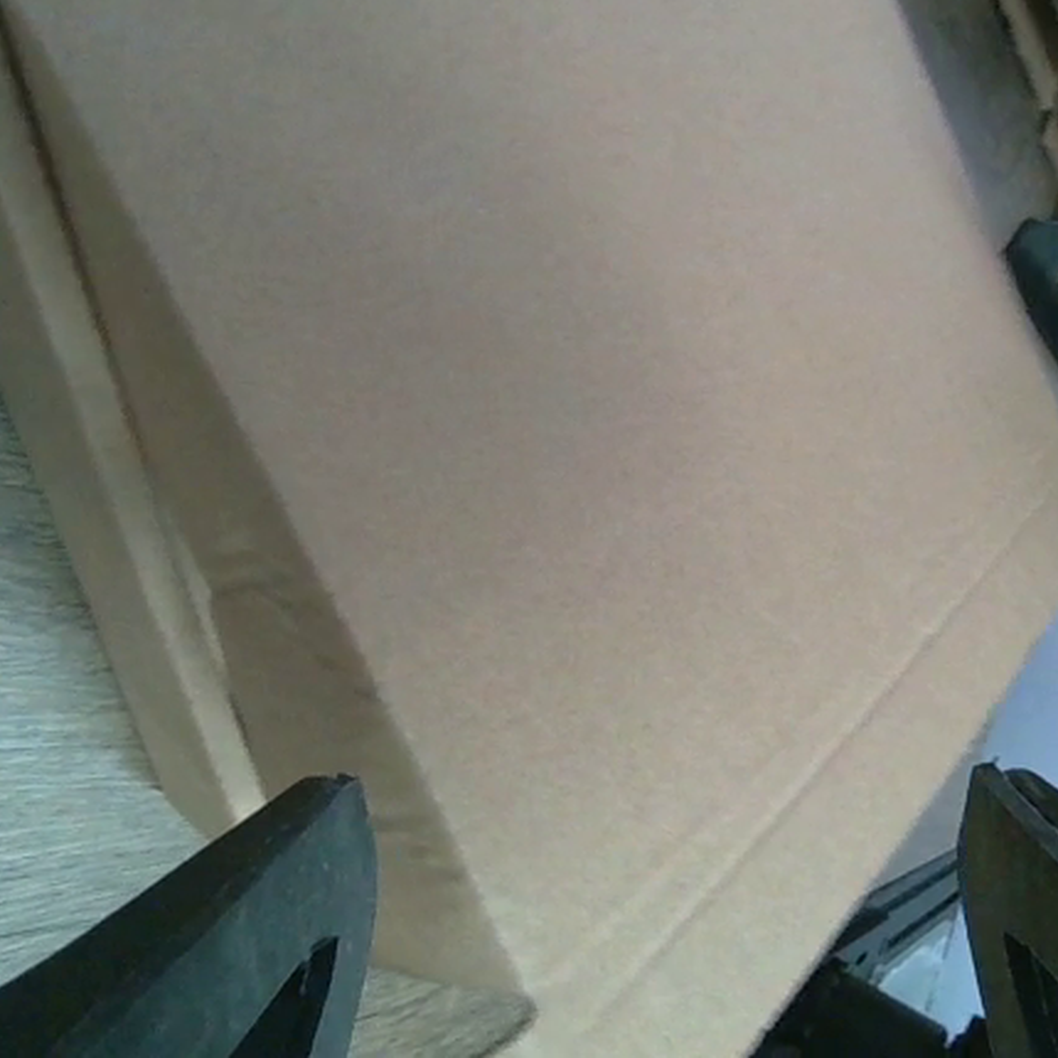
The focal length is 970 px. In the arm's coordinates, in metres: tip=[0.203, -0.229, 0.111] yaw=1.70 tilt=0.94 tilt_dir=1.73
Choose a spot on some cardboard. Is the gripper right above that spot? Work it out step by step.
Cardboard: at (579, 394)
Spot straight below the gripper: (461, 719)
Error right in the image ≈ 0.039 m
Error up in the image ≈ 0.026 m
Image right, in the arm's axes = (cos(yaw), sin(yaw)) = (cos(1.70), sin(1.70)) = (-0.129, 0.992)
Image up, in the arm's axes = (-sin(yaw), cos(yaw)) = (-0.992, -0.129)
Move = error right · image right + error up · image up = 0.039 · (-0.129, 0.992) + 0.026 · (-0.992, -0.129) = (-0.031, 0.035) m
Goal = tip + move = (0.203, -0.229) + (-0.031, 0.035) = (0.172, -0.194) m
Length of the move = √((-0.031)² + 0.035²) = 0.047 m
Lined up (within 0.02 m)? 0.047 ≥ 0.02, so no
